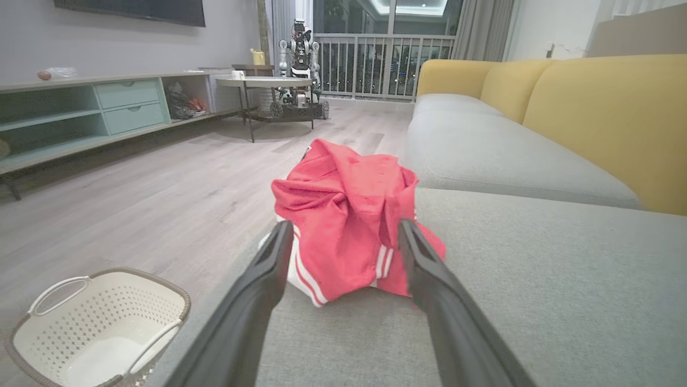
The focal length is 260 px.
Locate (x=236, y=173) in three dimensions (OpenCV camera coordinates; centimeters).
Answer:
(-62.1, -18.2, 151.3)

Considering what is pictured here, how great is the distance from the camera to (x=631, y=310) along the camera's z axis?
241 mm

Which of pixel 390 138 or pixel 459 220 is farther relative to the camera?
pixel 390 138

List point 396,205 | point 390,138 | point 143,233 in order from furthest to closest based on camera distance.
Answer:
point 390,138, point 143,233, point 396,205

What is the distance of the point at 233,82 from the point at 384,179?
2078mm

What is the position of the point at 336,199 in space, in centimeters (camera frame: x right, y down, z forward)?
(-0.8, -0.7, 28.0)

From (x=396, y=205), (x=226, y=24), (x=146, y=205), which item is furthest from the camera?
(x=226, y=24)

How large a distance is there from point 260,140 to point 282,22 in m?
2.231

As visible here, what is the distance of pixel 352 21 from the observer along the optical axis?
3.655 metres

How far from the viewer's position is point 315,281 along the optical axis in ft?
0.790

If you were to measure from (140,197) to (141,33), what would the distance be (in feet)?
4.876

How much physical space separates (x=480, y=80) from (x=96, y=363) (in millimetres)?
3105

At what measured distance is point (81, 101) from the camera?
1445 mm

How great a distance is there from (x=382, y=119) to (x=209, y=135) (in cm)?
195.6

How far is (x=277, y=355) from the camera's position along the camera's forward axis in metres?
0.217

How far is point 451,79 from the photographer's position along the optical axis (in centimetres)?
259.9

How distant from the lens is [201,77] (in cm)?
215.4

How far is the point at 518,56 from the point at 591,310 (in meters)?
3.164

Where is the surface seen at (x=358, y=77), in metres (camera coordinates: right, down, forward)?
(0.225, -1.914, 3.912)

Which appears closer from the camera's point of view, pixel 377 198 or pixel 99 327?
pixel 377 198

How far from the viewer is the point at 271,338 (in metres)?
0.229

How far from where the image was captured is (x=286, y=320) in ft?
0.802

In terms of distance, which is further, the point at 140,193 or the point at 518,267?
the point at 140,193
